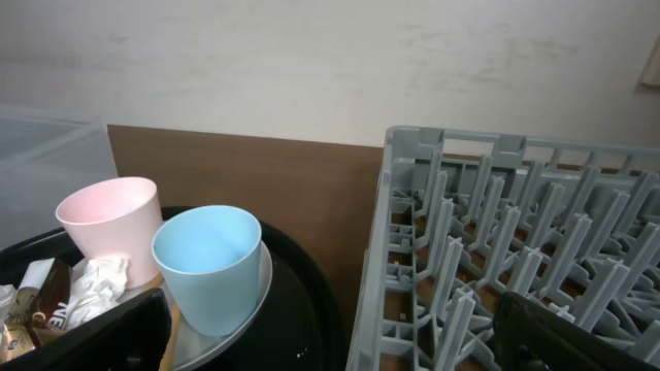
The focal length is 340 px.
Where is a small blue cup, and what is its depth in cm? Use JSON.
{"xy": [207, 241], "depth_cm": 27.8}
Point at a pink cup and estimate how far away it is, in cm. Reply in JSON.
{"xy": [125, 201], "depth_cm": 31.7}
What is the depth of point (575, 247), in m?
0.28
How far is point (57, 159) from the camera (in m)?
0.36
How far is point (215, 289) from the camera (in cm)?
22.0
